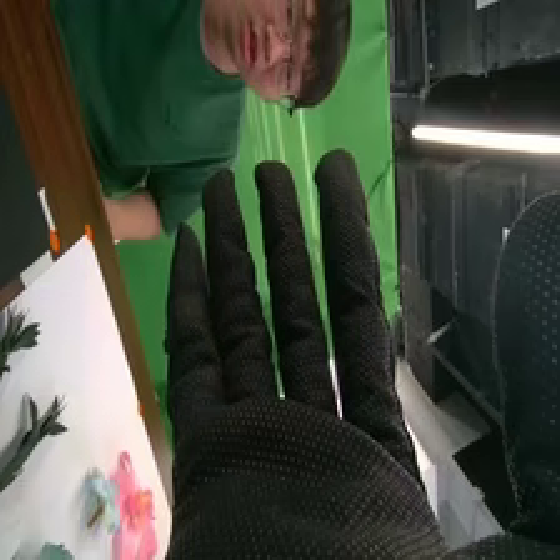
From this vantage point, how far off is the surface at (38, 446)?
approx. 0.23 m
From this vantage point, how far off is the pink flower @ (133, 513)?
approx. 0.32 m
From this vantage point, how far off is the pale blue flower @ (101, 501)?
approx. 0.27 m
From this vantage point, how far off is the surface at (161, 508)?
approx. 0.41 m
From this vantage point, how far off is the surface at (413, 146)?
approx. 2.84 m
From this vantage point, how far off is the surface at (513, 56)?
approx. 1.78 m
